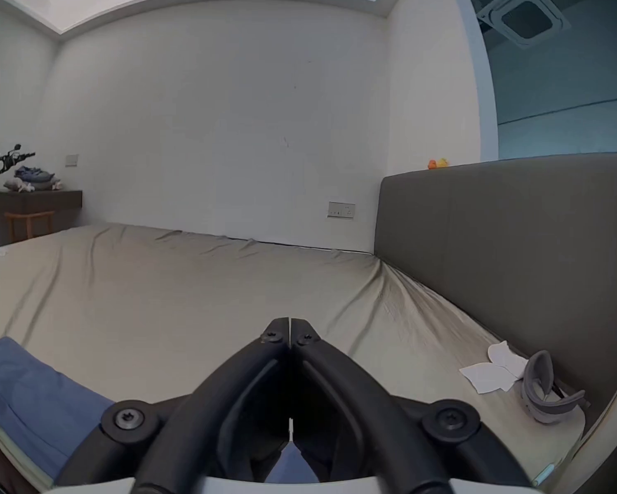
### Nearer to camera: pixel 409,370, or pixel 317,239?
pixel 409,370

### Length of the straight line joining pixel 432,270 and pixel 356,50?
about 154.0 centimeters

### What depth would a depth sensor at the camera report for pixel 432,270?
about 88.7 centimeters

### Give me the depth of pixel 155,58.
about 107.8 centimeters

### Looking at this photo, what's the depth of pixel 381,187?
about 144.6 centimeters

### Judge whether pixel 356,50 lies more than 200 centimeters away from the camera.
no

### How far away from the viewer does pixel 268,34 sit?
about 115.8 centimeters

